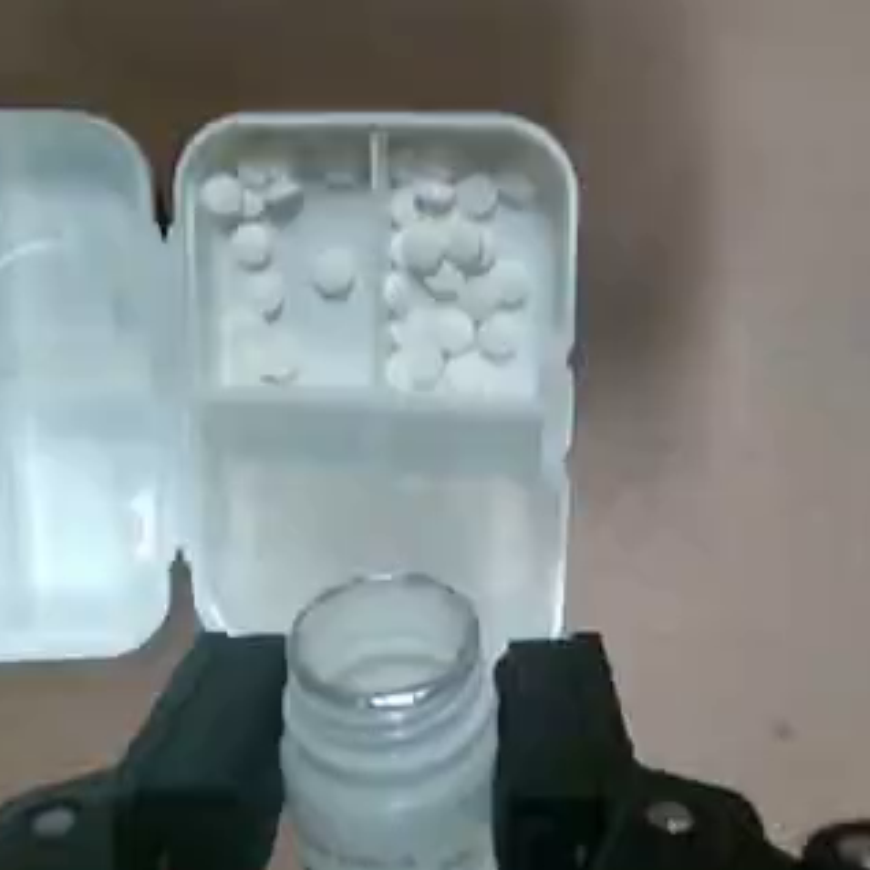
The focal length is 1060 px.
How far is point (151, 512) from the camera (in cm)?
21.3
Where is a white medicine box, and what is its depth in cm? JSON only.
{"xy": [9, 398], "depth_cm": 20.8}
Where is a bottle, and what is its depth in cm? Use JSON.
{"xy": [392, 731], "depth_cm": 11.7}
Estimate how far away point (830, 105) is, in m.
0.203
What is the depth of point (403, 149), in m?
0.191
